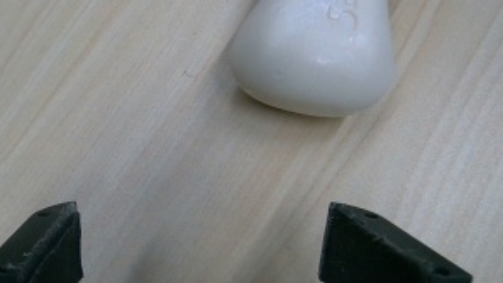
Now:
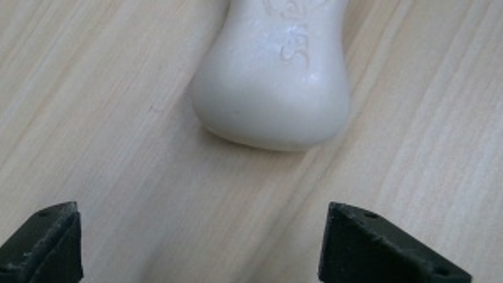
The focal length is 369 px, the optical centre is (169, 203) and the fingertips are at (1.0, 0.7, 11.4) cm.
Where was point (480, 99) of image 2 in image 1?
out of view
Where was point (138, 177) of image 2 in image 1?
[169, 140]
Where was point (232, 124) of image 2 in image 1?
[272, 85]
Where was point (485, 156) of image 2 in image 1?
out of view
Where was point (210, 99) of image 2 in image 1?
[252, 58]
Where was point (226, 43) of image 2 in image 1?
[270, 2]
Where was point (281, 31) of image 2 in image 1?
out of view
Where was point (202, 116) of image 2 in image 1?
[240, 77]
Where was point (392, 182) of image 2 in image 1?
[430, 154]
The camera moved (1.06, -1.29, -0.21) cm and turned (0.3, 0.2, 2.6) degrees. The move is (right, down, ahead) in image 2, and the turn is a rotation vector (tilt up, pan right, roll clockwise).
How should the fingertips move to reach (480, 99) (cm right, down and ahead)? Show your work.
Match in image 1: out of view, so can't triangulate
Estimated depth ≈ 13.4 cm
Right of the camera = (x - centre x) * depth / focal length = (480 - 169) * 13.4 / 369 = 11.3 cm
Down from the camera = (y - centre y) * depth / focal length = (99 - 203) * 13.4 / 369 = -3.8 cm
From the fingertips = (right, down, depth) - fingertips = (11.3, -3.8, 13.4) - (1.0, 0.7, 11.4) = (10.3, -4.5, 2.0) cm
Between the fingers? no
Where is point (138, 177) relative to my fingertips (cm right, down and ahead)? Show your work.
Match in image 1: (169, 140)
Lens distortion: small
Without the rotation = (169, 140) rotated by (-0.3, -0.2, -2.6) degrees = (165, 142)
Disparity in y = 142 - 177 = -35 px
Pixels from centre = 142 - 203 = -61 px
Depth = (focal length * move down - pixels from centre * move ahead) / disparity = (369 * (-1.29) - (-61) * (-0.21)) / (-35) = (-476.01 - 12.81) / (-35) = -488.82 / (-35) = 14.0 cm
Right of the camera = (x - centre x) * depth / focal length = (138 - 169) * 14.0 / 369 = -1.2 cm
Down from the camera = (y - centre y) * depth / focal length = (177 - 203) * 14.0 / 369 = -1.0 cm
From the fingertips = (right, down, depth) - fingertips = (-1.2, -1.0, 14.0) - (1.0, 0.7, 11.4) = (-2.2, -1.7, 2.6) cm
Between the fingers? no
